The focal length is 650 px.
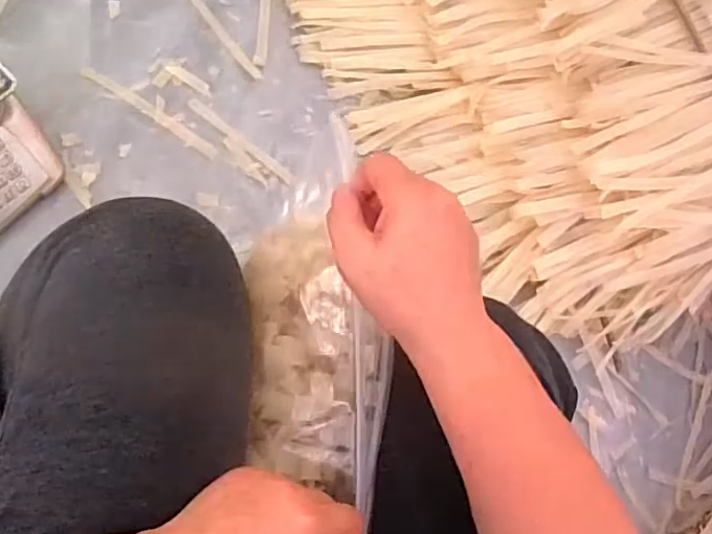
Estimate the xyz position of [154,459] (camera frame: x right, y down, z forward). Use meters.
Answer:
(-0.112, 0.108, 0.337)

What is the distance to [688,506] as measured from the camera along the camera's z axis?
975 millimetres

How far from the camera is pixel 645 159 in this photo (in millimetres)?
908

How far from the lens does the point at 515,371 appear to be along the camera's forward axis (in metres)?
0.33

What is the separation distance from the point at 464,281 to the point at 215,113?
1.987ft

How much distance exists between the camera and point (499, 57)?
37.97 inches

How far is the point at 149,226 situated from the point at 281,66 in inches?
23.66

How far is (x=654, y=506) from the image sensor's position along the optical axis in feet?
3.05

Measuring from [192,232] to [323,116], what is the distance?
0.55m

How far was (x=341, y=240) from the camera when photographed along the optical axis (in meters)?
0.36

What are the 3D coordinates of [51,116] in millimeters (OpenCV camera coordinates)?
(-394, -212, 774)

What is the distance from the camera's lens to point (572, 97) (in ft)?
3.12

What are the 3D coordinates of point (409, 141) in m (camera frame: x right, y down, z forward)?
(0.082, -0.185, 0.940)

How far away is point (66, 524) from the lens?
0.31 metres

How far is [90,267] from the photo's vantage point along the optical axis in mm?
368
